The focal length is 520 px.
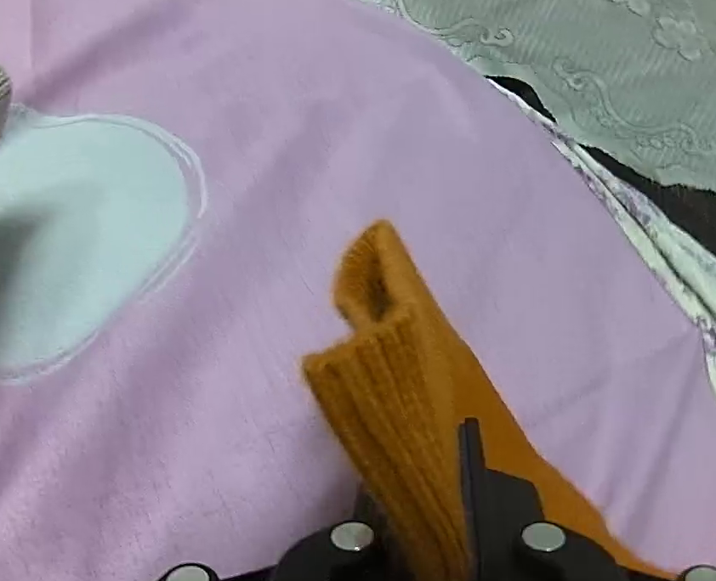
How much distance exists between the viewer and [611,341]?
262 mm

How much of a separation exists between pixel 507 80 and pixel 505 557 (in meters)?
0.504

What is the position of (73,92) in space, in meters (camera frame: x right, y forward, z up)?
(-0.170, 0.258, 0.114)

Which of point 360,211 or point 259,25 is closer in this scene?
point 360,211

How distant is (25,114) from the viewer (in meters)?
0.233

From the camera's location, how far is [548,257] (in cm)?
28.8

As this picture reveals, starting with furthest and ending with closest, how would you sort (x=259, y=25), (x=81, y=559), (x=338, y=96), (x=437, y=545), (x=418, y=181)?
1. (x=259, y=25)
2. (x=338, y=96)
3. (x=418, y=181)
4. (x=81, y=559)
5. (x=437, y=545)

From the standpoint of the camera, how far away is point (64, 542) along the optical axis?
12.4cm

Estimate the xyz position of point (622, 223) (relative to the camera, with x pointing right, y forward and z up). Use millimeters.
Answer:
(194, 351, 52)

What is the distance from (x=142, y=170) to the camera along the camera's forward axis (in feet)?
0.773

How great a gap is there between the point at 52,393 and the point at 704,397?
33.6 cm

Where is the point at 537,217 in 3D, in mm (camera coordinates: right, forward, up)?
(110, 309, 46)

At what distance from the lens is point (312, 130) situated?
1.001ft

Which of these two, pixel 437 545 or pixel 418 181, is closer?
pixel 437 545

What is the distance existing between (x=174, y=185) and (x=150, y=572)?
0.170m

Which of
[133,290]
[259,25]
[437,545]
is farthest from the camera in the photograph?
[259,25]

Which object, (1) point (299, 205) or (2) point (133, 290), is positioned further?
(1) point (299, 205)

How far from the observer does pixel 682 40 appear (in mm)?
365

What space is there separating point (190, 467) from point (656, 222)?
0.381 m

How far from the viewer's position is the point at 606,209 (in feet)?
1.134

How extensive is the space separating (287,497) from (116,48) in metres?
0.307

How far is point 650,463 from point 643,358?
0.067 meters

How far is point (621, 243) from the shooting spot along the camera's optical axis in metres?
0.324
